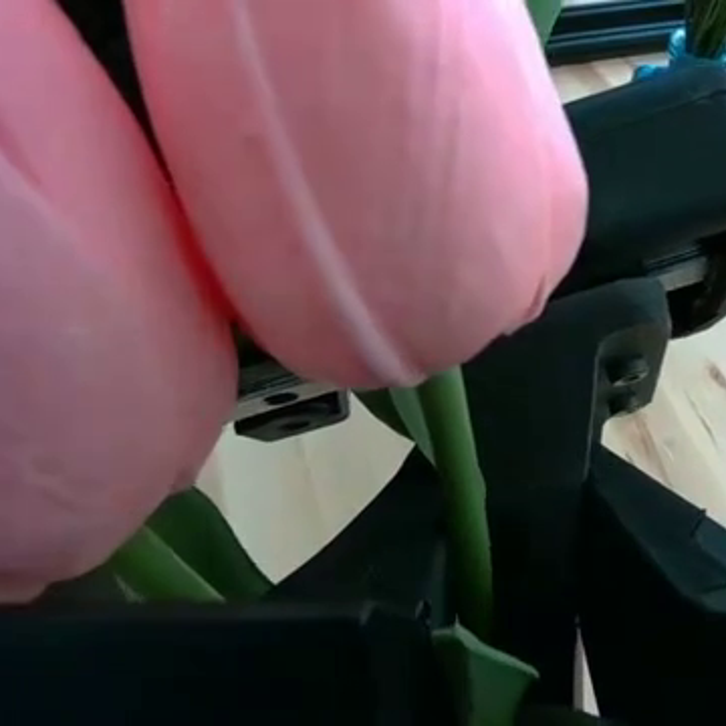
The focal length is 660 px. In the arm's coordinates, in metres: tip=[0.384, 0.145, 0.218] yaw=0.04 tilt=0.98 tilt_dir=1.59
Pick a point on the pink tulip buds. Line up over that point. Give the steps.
Pink tulip buds: at (182, 222)
Going straight down, the gripper lands at: (522, 466)
Gap right in the image ≈ -0.040 m
Gap up in the image ≈ 0.002 m
Image right, in the arm's axes = (cos(yaw), sin(yaw)) = (cos(0.04), sin(0.04)) = (0.999, 0.040)
Image up, in the arm's axes = (-sin(yaw), cos(yaw)) = (-0.040, 0.999)
Move = gap right × image right + gap up × image up = -0.040 × (0.999, 0.040) + 0.002 × (-0.040, 0.999) = (-0.040, 0.000) m
Goal = tip + move = (0.384, 0.145) + (-0.040, 0.000) = (0.344, 0.145) m
Distance to move = √((-0.040)² + 0.000²) = 0.040 m
Already lined up (within 0.02 m)? 0.040 ≥ 0.02, so no
